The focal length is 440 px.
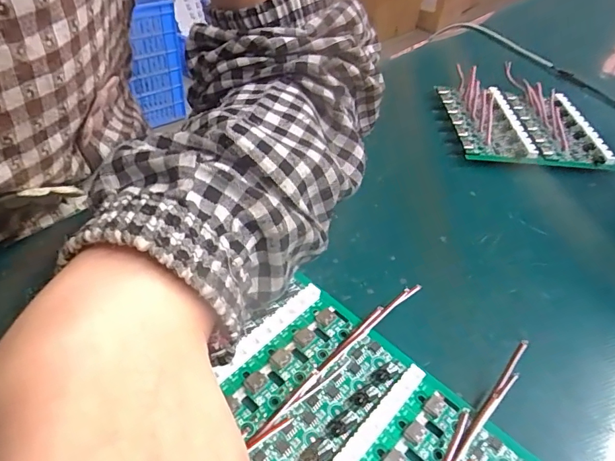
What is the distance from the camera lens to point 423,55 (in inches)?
26.14

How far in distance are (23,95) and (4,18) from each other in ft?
0.096

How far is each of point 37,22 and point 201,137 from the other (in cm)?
7.1

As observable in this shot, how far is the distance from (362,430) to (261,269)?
0.258 ft

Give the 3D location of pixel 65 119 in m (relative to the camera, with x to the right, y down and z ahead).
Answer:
(-0.111, -0.051, 0.202)

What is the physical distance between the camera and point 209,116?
0.681 feet

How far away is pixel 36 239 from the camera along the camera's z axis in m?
0.240

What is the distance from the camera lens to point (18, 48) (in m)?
0.161

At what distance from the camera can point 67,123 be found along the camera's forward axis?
0.671ft

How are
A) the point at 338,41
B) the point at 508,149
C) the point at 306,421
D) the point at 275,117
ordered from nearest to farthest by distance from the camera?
the point at 306,421 < the point at 275,117 < the point at 338,41 < the point at 508,149

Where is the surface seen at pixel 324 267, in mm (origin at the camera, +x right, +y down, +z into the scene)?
(9, 21, 253)

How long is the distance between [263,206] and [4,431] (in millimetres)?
104

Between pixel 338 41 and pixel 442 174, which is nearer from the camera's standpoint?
pixel 338 41

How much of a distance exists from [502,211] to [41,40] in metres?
0.283

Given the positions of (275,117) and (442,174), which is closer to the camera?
(275,117)

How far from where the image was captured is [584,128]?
379 mm

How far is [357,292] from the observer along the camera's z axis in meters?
0.242

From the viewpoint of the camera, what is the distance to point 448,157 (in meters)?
0.360

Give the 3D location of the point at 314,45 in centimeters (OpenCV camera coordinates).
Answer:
(0.4, -9.9, 23.9)

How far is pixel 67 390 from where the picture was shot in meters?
0.111

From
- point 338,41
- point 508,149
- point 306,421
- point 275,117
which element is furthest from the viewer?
point 508,149

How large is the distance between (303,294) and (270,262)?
5.0cm
